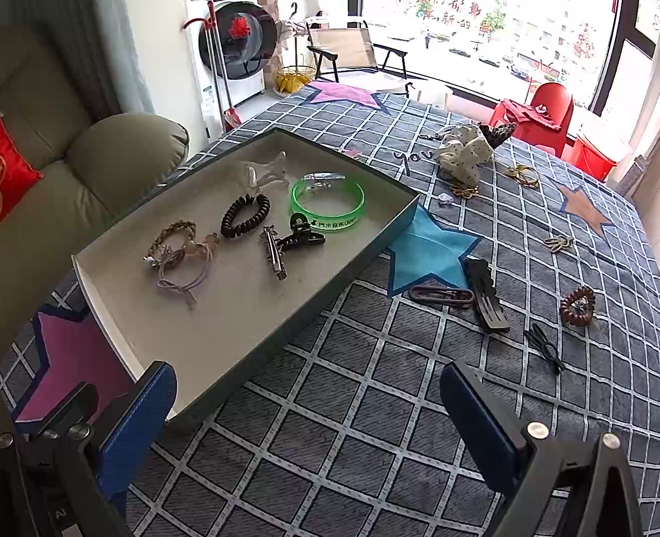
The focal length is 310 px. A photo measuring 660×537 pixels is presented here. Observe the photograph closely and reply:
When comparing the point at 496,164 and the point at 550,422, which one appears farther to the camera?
the point at 496,164

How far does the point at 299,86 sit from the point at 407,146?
6.124ft

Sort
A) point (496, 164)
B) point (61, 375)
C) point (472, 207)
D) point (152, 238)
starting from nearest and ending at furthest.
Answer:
point (61, 375) → point (152, 238) → point (472, 207) → point (496, 164)

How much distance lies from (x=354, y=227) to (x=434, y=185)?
13.7cm

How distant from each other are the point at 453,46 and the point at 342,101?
181.9 cm

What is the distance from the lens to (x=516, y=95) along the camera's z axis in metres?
1.655

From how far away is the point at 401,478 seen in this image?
6.68 inches

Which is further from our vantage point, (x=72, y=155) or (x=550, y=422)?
(x=72, y=155)

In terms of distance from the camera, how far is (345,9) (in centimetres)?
160.0

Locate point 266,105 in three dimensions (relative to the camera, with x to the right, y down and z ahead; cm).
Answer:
(-38.9, -105.1, 178.7)

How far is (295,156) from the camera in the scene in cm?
36.5

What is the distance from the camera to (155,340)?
221 millimetres

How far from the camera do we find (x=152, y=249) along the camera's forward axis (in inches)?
10.81

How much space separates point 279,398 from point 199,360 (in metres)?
0.068

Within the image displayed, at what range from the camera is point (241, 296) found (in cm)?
25.1

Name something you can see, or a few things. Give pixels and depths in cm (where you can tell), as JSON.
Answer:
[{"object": "dark oval clip", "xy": [442, 295], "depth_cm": 26.3}, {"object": "braided gold bracelet", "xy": [173, 236]}, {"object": "green translucent band", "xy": [328, 206]}, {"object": "lilac elastic tie", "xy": [185, 279]}, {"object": "metal barrette", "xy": [274, 253], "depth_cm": 26.6}, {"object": "black coil hair tie", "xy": [245, 216]}]

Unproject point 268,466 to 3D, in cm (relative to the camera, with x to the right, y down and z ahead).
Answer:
(-3.8, 12.9, 17.2)

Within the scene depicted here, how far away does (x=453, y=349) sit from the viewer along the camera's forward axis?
0.759 ft
